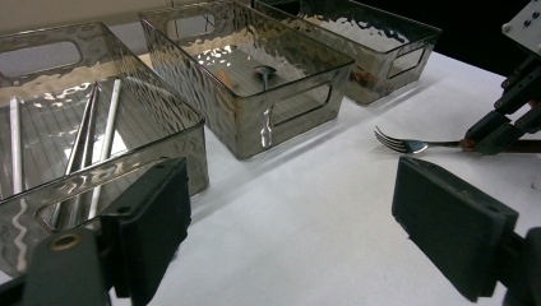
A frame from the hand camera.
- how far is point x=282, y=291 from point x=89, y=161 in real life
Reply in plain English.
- I get 22.0 centimetres.
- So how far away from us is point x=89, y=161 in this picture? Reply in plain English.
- Close to 27.0 centimetres.
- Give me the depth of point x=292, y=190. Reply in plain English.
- Around 26.3 centimetres.
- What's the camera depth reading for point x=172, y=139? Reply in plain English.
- 19.6 centimetres.
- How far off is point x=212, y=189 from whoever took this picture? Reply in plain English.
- Roughly 25.9 centimetres.
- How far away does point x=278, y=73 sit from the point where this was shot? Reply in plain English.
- Roughly 42.2 centimetres.
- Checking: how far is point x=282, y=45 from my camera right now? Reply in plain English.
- Roughly 39.1 centimetres from the viewpoint.
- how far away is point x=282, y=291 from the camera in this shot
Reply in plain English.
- It's roughly 19.6 centimetres from the lens.
